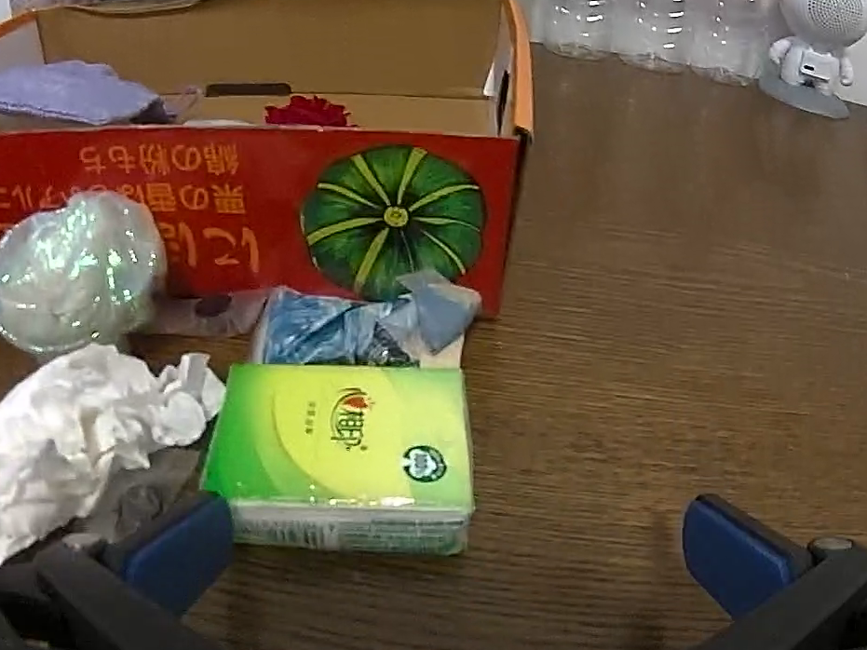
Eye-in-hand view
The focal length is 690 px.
Operator: If the shiny ball were shoved sideways into the blue packet at 356,326, which side of the shiny ball would take the hit, left or right, as the camera sees it?
Robot: right
Operator: If you edit the photo so the shiny ball and the blue packet at 356,326 trade places, would the blue packet at 356,326 then be on the right or left of the shiny ball?
Robot: left
